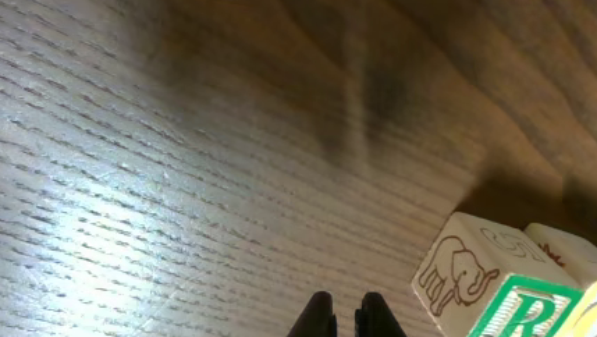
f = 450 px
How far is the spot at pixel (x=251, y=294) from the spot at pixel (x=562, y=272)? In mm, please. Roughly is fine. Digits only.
89
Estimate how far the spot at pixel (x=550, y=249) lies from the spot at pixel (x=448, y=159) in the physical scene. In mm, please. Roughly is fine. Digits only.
43
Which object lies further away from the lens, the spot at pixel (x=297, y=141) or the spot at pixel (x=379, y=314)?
spot at pixel (x=297, y=141)
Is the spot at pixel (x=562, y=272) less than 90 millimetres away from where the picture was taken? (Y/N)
N
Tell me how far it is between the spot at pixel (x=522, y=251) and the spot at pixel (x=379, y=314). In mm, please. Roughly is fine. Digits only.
66
